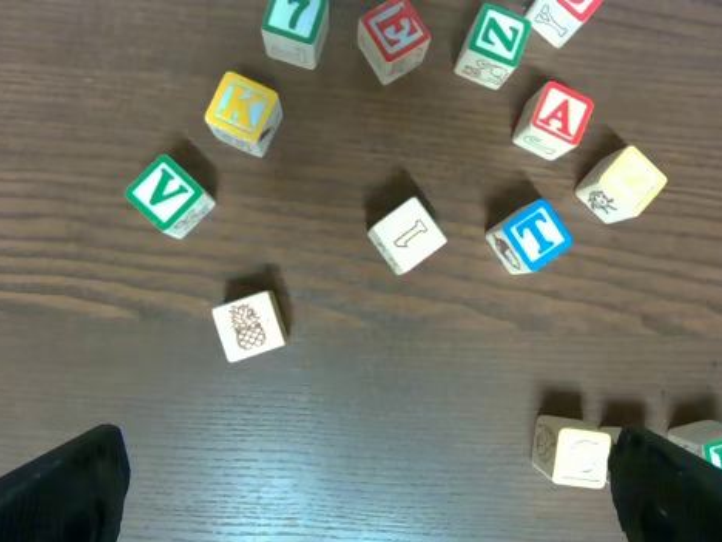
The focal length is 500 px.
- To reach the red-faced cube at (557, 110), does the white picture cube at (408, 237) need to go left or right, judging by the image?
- right
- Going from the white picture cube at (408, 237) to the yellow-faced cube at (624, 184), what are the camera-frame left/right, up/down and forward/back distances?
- right by 12.2 cm, up by 3.0 cm and forward by 1.1 cm
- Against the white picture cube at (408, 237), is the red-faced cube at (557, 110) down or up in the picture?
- up
